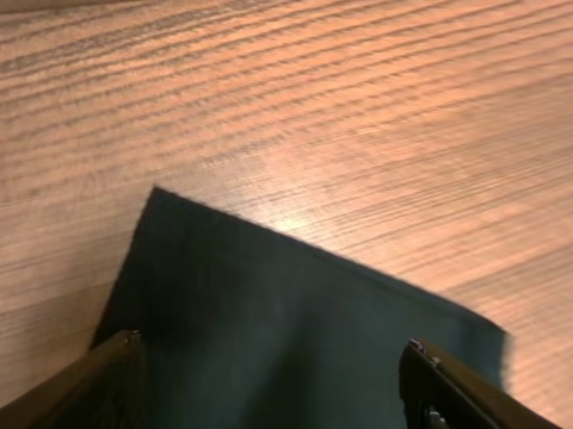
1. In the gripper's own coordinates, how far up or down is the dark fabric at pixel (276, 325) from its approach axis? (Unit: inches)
down: 1.4 inches
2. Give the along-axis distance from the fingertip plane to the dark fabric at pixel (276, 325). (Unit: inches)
1.9 inches
